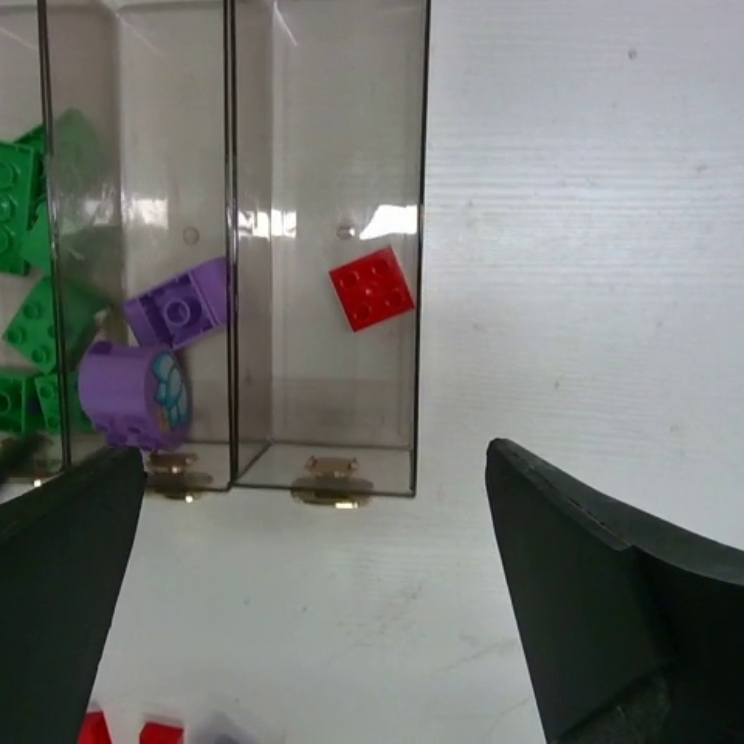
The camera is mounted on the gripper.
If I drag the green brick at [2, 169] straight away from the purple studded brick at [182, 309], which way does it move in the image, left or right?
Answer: left
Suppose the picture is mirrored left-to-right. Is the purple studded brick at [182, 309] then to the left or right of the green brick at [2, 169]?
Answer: left
